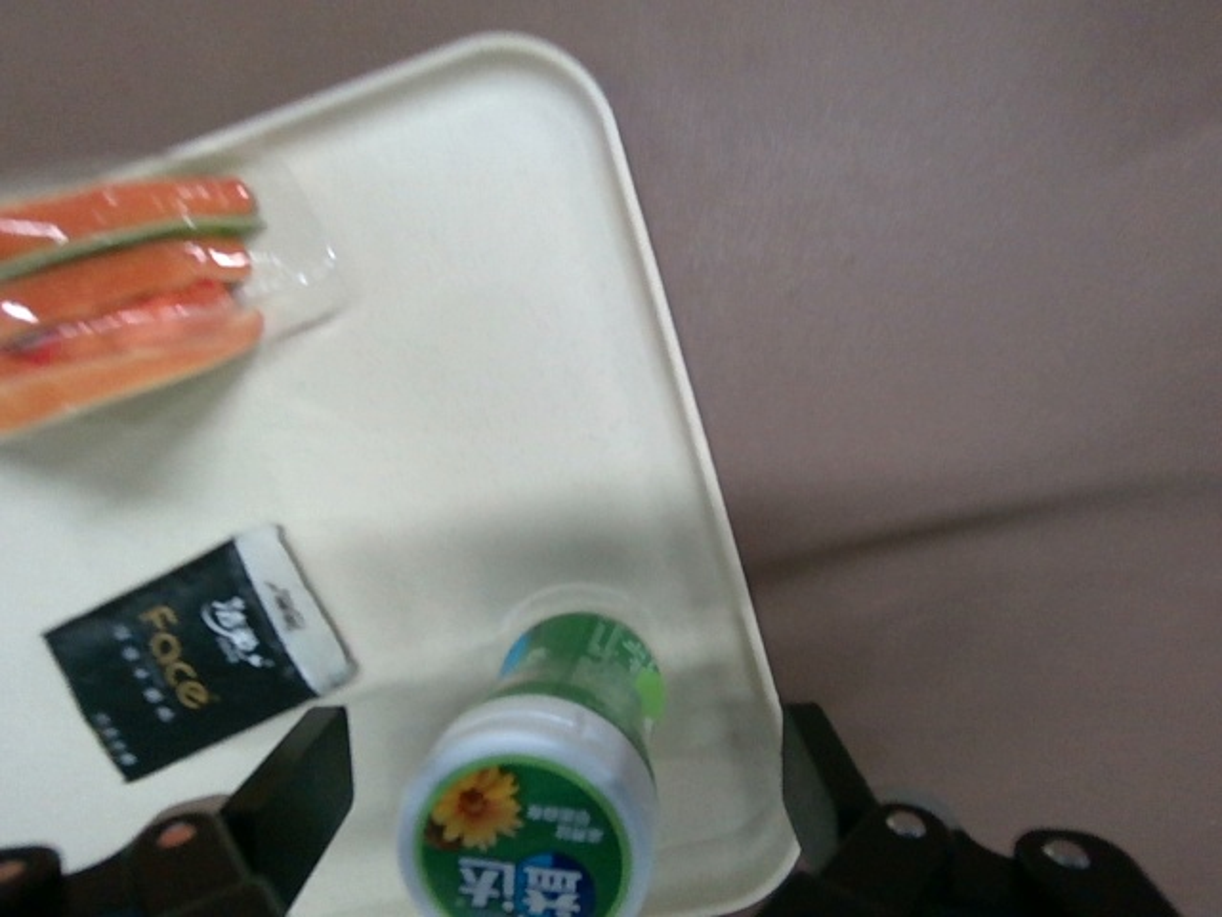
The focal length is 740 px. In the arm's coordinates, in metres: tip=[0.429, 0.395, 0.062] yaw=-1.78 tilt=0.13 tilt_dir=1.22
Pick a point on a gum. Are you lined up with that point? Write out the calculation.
Gum: at (543, 812)
Spot straight below the gripper: (573, 712)
Gap right in the picture ≈ -0.003 m
Gap up in the picture ≈ -0.013 m
Picture right, in the arm's axes = (cos(yaw), sin(yaw)) = (cos(-1.78), sin(-1.78)) = (-0.208, -0.978)
Picture up, in the arm's axes = (-sin(yaw), cos(yaw)) = (0.978, -0.208)
Move = gap right · picture right + gap up · picture up = -0.003 · (-0.208, -0.978) + (-0.013) · (0.978, -0.208) = (-0.012, 0.006) m
Goal = tip + move = (0.429, 0.395) + (-0.012, 0.006) = (0.417, 0.401) m
Distance to move = √((-0.012)² + 0.006²) = 0.013 m
Lined up (within 0.02 m)? 0.013 < 0.02, so yes
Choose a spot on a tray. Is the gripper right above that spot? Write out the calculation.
Tray: at (476, 381)
Spot straight below the gripper: (573, 712)
Gap right in the picture ≈ -0.041 m
Gap up in the picture ≈ 0.070 m
Picture right, in the arm's axes = (cos(yaw), sin(yaw)) = (cos(-1.78), sin(-1.78)) = (-0.208, -0.978)
Picture up, in the arm's axes = (-sin(yaw), cos(yaw)) = (0.978, -0.208)
Move = gap right · picture right + gap up · picture up = -0.041 · (-0.208, -0.978) + 0.070 · (0.978, -0.208) = (0.077, 0.026) m
Goal = tip + move = (0.429, 0.395) + (0.077, 0.026) = (0.506, 0.421) m
Distance to move = √(0.077² + 0.026²) = 0.081 m
Lined up (within 0.02 m)? 0.081 ≥ 0.02, so no
